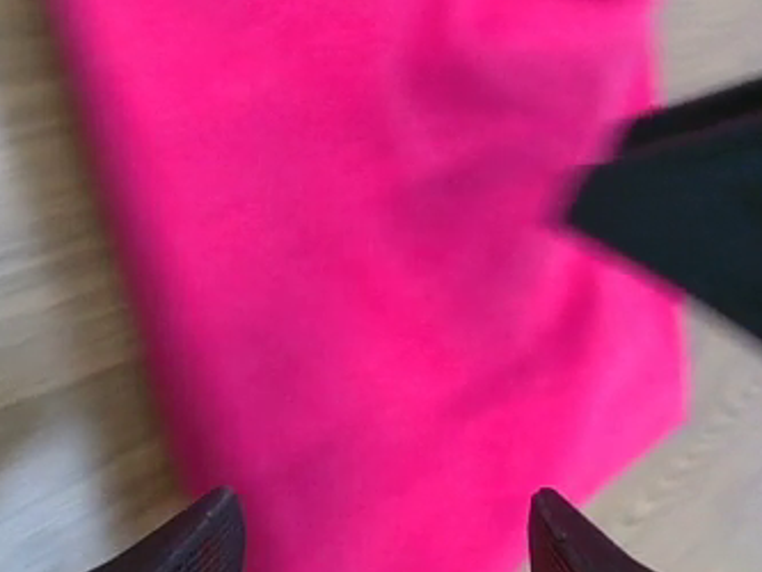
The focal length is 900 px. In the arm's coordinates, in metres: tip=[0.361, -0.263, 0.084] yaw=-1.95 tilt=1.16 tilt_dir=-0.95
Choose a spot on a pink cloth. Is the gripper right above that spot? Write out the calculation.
Pink cloth: at (358, 51)
Where the gripper would land: (153, 486)
Error right in the picture ≈ 0.040 m
Error up in the picture ≈ 0.100 m
Picture right, in the arm's axes = (cos(yaw), sin(yaw)) = (cos(-1.95), sin(-1.95)) = (-0.370, -0.929)
Picture up, in the arm's axes = (-sin(yaw), cos(yaw)) = (0.929, -0.370)
Move = error right · picture right + error up · picture up = 0.040 · (-0.370, -0.929) + 0.100 · (0.929, -0.370) = (0.078, -0.074) m
Target = tip + move = (0.361, -0.263) + (0.078, -0.074) = (0.439, -0.337) m
Length of the move = √(0.078² + (-0.074)²) = 0.108 m
Lined up (within 0.02 m)? 0.108 ≥ 0.02, so no
